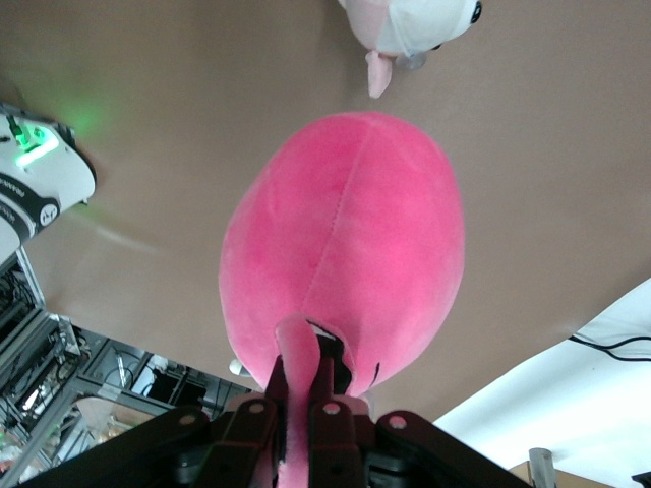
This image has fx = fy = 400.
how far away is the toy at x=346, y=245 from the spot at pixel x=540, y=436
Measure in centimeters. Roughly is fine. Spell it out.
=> One hundred twenty centimetres.
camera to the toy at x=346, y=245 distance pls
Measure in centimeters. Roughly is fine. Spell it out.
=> Eighteen centimetres.
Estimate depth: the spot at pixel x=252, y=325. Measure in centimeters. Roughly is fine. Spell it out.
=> Nineteen centimetres.
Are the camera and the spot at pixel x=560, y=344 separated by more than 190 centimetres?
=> No.
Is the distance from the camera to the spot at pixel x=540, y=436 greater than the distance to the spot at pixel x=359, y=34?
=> Yes.
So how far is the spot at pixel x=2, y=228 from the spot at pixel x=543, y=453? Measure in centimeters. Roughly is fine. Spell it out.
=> One hundred forty-one centimetres.
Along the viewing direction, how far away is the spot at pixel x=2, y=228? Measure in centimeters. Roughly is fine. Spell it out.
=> Fifty-six centimetres.
